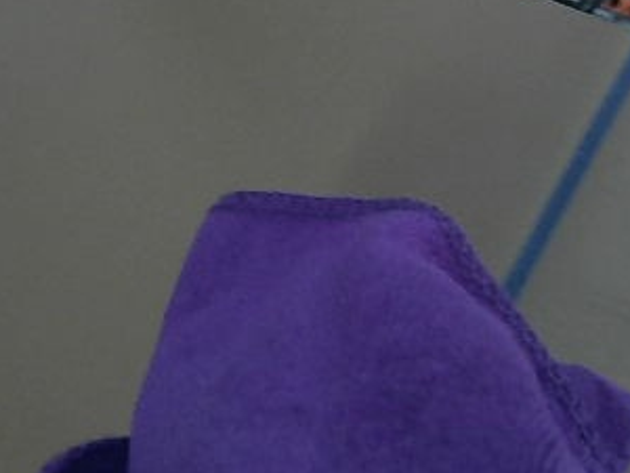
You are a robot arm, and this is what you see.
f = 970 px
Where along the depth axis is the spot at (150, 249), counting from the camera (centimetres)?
50.1 centimetres
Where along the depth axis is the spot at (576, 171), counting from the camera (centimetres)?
49.6 centimetres
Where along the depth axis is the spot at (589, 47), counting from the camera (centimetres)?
52.7 centimetres
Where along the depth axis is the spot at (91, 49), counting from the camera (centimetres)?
55.9 centimetres
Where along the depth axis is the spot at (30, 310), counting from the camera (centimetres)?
49.3 centimetres
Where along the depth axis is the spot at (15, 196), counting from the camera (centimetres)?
52.3 centimetres
